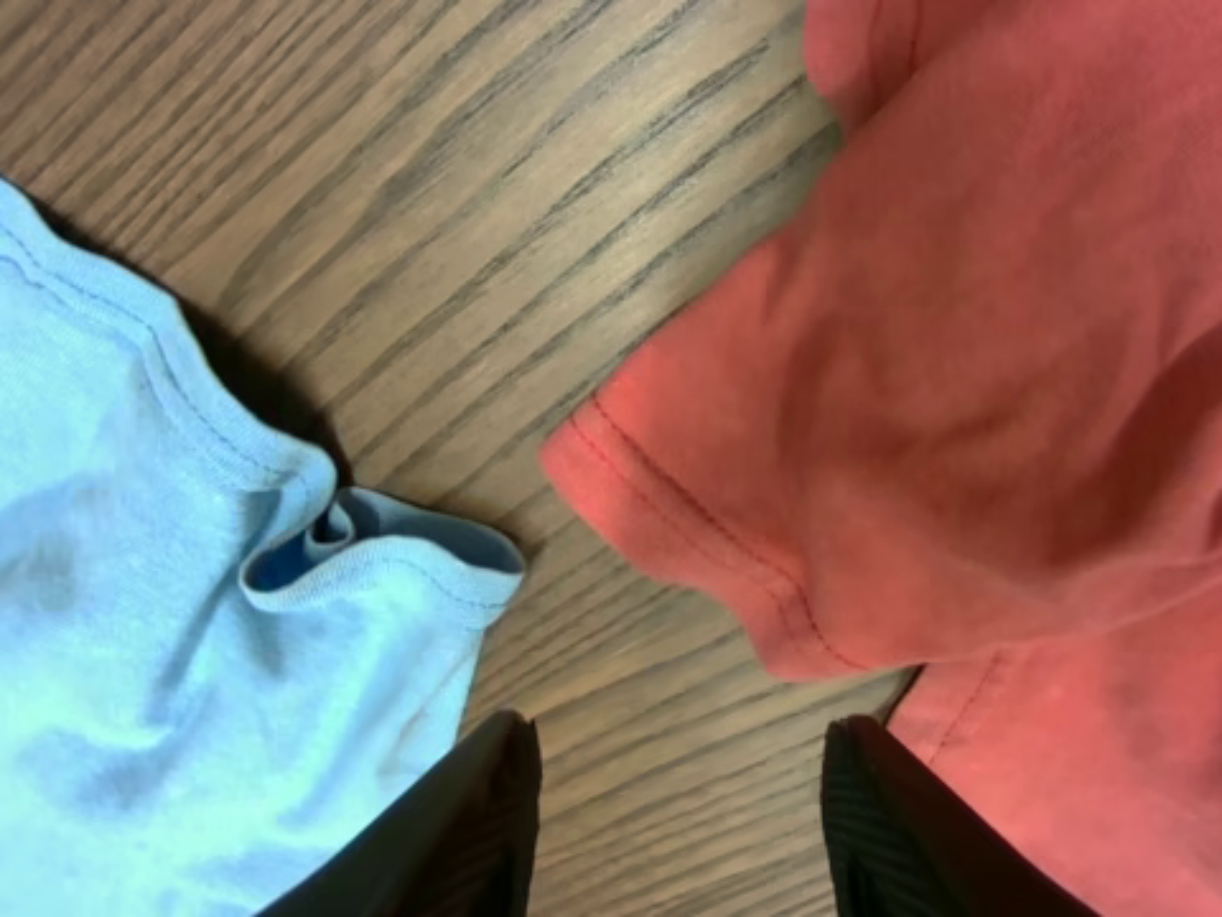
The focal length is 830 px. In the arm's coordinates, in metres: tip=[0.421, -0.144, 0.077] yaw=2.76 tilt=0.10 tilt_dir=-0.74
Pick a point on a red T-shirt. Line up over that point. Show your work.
Red T-shirt: pixel (1055, 434)
Going straight down, the gripper lands at: (713, 486)
Gap right in the image ≈ 0.058 m
Gap up in the image ≈ 0.019 m
Image right, in the arm's axes = (cos(yaw), sin(yaw)) = (cos(2.76), sin(2.76)) = (-0.928, 0.372)
Image up, in the arm's axes = (-sin(yaw), cos(yaw)) = (-0.372, -0.928)
Move = gap right × image right + gap up × image up = 0.058 × (-0.928, 0.372) + 0.019 × (-0.372, -0.928) = (-0.061, 0.004) m
New position = tip + move = (0.421, -0.144) + (-0.061, 0.004) = (0.360, -0.140) m
Length of the move = √((-0.061)² + 0.004²) = 0.061 m
Lined up before the move (within 0.02 m)? 0.061 ≥ 0.02, so no
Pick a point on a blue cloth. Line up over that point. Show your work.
Blue cloth: pixel (179, 625)
Going straight down, the gripper lands at: (713, 486)
Gap right in the image ≈ -0.123 m
Gap up in the image ≈ -0.040 m
Image right, in the arm's axes = (cos(yaw), sin(yaw)) = (cos(2.76), sin(2.76)) = (-0.928, 0.372)
Image up, in the arm's axes = (-sin(yaw), cos(yaw)) = (-0.372, -0.928)
Move = gap right × image right + gap up × image up = -0.123 × (-0.928, 0.372) + (-0.040) × (-0.372, -0.928) = (0.129, -0.009) m
New position = tip + move = (0.421, -0.144) + (0.129, -0.009) = (0.550, -0.153) m
Length of the move = √(0.129² + (-0.009)²) = 0.129 m
Lined up before the move (within 0.02 m)? 0.129 ≥ 0.02, so no
